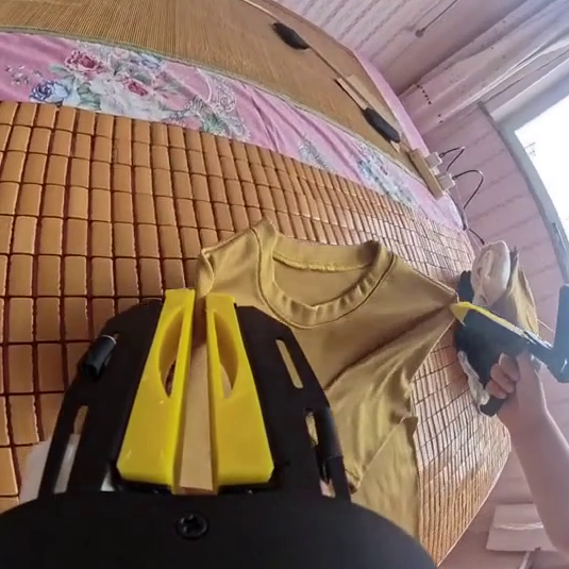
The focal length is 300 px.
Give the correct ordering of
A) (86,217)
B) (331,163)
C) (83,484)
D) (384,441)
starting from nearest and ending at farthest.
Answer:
1. (83,484)
2. (86,217)
3. (384,441)
4. (331,163)

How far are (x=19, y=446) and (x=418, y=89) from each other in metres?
2.07

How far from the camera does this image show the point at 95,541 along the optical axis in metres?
0.03

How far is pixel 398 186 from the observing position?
0.76 meters

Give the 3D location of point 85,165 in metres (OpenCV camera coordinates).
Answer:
(-0.198, -0.128, 0.248)

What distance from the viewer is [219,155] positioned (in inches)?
14.89

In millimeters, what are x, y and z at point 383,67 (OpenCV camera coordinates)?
(625, -1183, 1420)

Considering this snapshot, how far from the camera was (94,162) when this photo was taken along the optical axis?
0.26 metres

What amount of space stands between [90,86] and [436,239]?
87.0 centimetres

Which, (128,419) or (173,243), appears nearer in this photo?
(128,419)

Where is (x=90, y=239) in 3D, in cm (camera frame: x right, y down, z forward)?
(-17.3, -4.3, 23.2)

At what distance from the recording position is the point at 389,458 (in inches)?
15.83

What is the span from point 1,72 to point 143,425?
453mm

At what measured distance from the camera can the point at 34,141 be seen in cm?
21.5

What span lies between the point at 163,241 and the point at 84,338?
12.4cm

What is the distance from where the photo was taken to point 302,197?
1.484ft

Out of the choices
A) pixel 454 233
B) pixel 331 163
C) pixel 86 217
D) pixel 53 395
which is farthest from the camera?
pixel 454 233

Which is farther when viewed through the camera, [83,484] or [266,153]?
[266,153]

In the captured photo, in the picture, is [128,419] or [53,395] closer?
[128,419]

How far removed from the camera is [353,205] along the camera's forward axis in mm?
550

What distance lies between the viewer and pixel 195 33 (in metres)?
0.48

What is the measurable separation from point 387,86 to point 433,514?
1634 millimetres

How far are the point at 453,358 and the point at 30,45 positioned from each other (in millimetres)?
989
